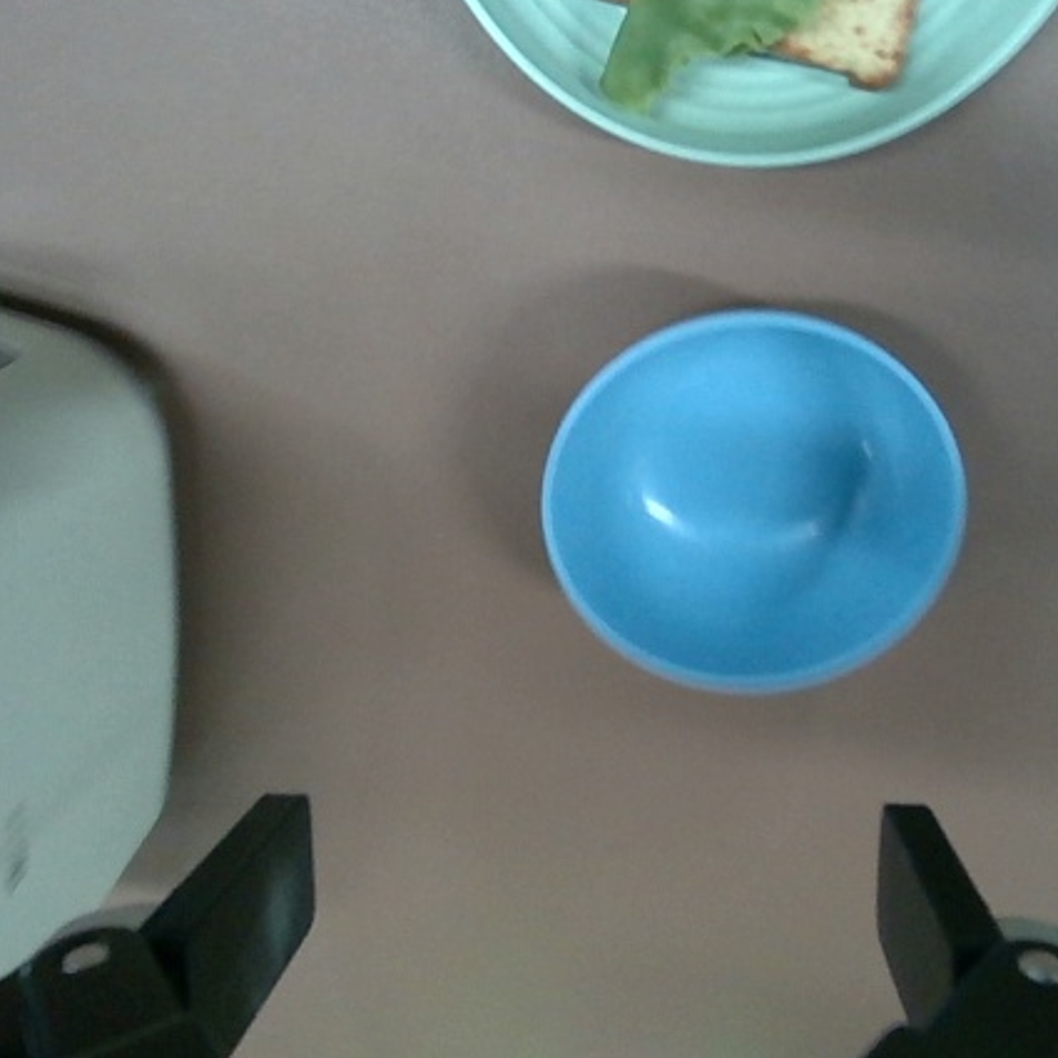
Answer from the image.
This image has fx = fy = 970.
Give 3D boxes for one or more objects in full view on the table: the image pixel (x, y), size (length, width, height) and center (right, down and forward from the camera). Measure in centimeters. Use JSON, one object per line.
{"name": "blue bowl", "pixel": [738, 501], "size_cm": [13.3, 12.7, 5.0], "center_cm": [7.7, -1.3, 33.2]}

